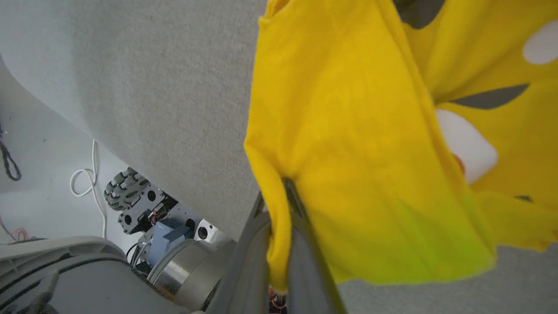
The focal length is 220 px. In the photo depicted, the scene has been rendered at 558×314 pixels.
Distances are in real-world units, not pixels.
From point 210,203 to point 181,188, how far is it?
0.109 feet

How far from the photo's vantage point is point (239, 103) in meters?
0.14

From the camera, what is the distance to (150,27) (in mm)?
161

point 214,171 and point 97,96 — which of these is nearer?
point 214,171

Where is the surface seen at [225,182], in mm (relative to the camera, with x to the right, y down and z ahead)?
(-39, 20, 167)

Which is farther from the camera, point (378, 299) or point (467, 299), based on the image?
point (378, 299)

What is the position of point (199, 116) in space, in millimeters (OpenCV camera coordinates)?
(-56, -30, 159)

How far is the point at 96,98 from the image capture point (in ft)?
0.68

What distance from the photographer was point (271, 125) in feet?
0.36

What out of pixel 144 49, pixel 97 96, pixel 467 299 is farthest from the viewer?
pixel 97 96

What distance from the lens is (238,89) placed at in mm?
141

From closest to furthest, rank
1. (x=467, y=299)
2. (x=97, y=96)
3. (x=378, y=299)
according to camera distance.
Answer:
(x=467, y=299) < (x=378, y=299) < (x=97, y=96)

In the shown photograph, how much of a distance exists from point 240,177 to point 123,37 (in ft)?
0.50

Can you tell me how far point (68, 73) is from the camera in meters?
0.22

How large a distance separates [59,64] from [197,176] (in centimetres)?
21.3

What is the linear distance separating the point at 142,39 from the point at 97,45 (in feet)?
0.21

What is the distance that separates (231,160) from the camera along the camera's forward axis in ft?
0.52

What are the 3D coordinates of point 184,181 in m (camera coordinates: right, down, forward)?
(-0.080, 0.022, 0.187)

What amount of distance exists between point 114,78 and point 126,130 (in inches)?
1.84

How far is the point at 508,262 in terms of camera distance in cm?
10.3

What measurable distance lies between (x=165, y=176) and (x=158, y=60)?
0.10m

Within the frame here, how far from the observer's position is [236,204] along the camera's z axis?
169mm
